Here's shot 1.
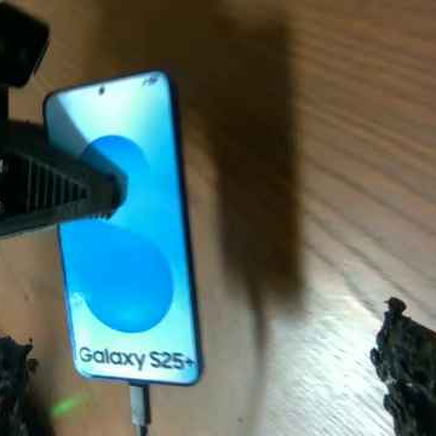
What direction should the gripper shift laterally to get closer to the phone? Left.
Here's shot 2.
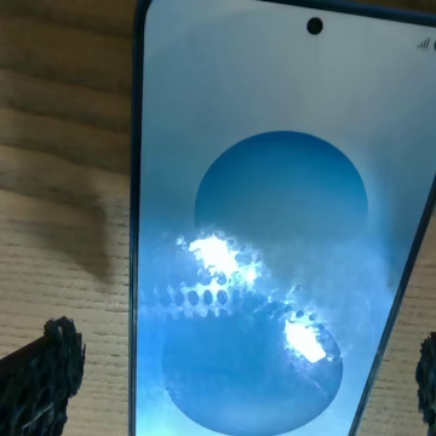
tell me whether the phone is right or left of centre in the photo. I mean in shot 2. Right.
